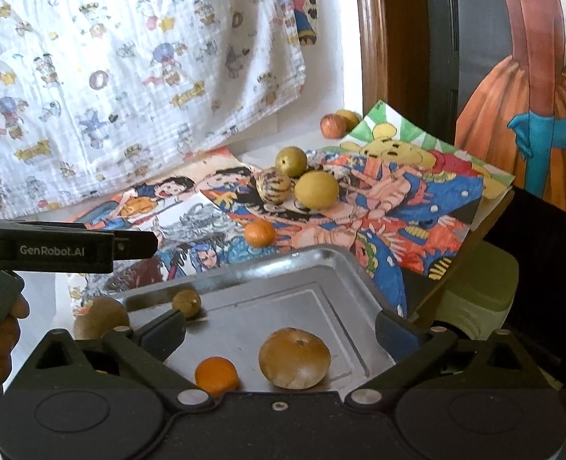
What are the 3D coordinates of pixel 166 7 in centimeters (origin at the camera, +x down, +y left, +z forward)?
(-39.7, 20.3, 38.3)

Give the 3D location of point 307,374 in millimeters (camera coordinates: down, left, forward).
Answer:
(99, -17, 185)

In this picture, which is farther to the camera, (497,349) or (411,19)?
(411,19)

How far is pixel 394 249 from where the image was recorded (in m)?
0.33

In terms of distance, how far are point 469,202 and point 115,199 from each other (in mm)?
604

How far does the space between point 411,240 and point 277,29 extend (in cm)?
50.5

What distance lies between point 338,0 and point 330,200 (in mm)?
590

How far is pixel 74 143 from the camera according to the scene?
407mm

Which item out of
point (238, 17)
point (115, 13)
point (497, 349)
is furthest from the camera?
point (238, 17)

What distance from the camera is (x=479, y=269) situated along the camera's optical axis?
2.051ft

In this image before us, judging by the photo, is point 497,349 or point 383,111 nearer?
point 497,349

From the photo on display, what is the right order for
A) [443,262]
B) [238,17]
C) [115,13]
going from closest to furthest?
[443,262] < [115,13] < [238,17]

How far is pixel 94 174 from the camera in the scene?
0.45m

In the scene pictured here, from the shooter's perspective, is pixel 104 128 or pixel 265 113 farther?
pixel 265 113

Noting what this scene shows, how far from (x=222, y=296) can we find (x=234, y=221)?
0.15 m

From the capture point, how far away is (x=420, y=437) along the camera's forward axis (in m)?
0.04

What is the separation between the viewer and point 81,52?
342 mm

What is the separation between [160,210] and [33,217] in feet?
0.93

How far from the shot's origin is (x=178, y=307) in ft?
0.87

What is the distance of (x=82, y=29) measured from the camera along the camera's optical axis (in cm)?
32.2

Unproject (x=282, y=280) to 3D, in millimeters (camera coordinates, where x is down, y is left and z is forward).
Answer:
(52, 0, 306)

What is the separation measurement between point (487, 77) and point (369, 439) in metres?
0.85

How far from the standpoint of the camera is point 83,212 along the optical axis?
48.0cm
